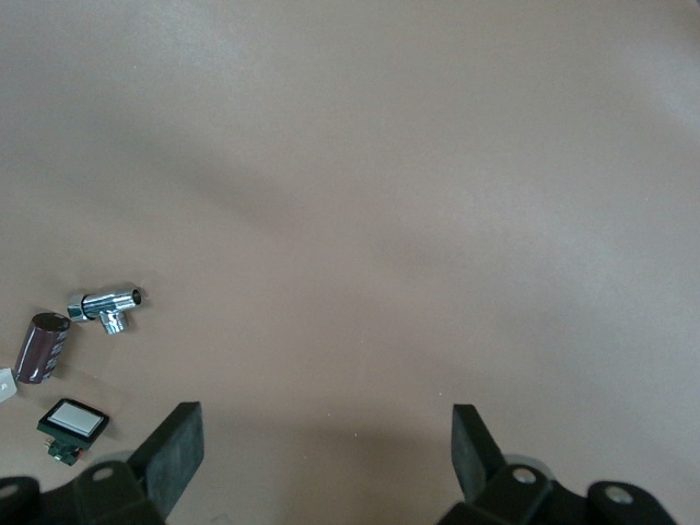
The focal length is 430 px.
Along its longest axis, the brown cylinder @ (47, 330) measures 6.7 centimeters.
